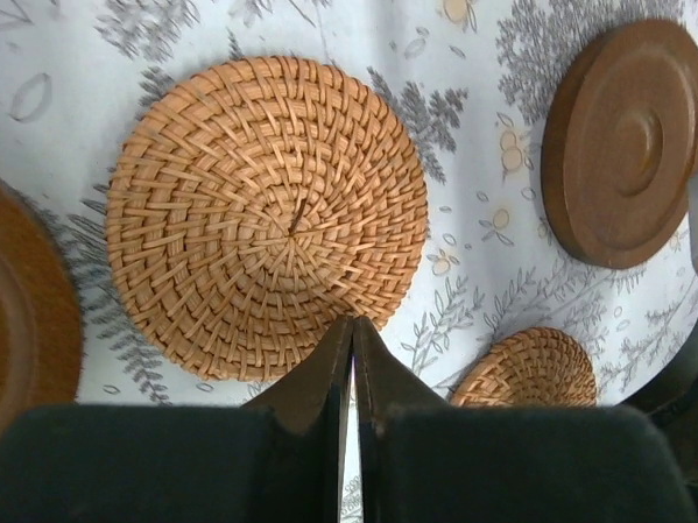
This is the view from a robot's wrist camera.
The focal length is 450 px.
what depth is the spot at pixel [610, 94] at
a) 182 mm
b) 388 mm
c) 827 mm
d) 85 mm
a
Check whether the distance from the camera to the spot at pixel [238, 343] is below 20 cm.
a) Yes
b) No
a
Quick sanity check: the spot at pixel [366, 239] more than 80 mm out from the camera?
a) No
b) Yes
b
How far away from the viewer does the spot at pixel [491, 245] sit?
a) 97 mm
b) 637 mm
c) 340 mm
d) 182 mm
d
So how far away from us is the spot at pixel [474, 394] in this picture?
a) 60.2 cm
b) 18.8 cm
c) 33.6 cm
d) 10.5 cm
b
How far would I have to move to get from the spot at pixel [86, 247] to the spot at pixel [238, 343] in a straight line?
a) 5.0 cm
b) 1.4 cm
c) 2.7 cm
a
